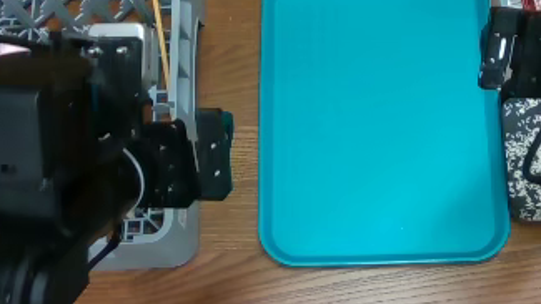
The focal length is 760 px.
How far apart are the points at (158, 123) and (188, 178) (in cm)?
4.4
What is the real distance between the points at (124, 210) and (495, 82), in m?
0.310
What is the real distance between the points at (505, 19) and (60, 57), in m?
0.338
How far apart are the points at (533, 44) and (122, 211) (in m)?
0.330
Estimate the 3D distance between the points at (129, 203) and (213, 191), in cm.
7.0
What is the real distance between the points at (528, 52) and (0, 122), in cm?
38.2
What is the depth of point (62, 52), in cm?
44.8
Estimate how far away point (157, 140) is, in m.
0.521
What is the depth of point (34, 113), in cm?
39.0
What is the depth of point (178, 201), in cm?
53.6
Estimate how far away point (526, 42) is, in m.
0.590
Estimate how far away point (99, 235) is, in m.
0.467
